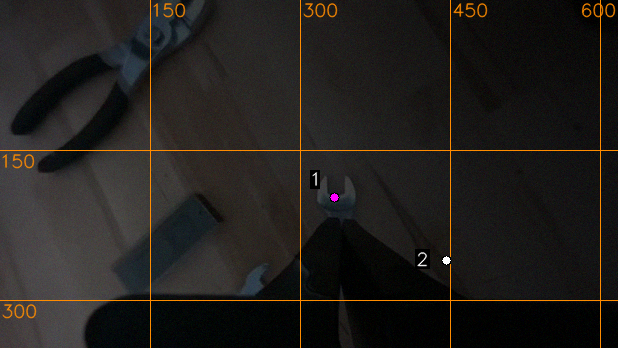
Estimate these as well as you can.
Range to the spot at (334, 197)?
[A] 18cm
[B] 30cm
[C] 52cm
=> A
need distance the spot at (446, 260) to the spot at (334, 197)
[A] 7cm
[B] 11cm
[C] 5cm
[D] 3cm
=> A
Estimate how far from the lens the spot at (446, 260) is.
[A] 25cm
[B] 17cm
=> B
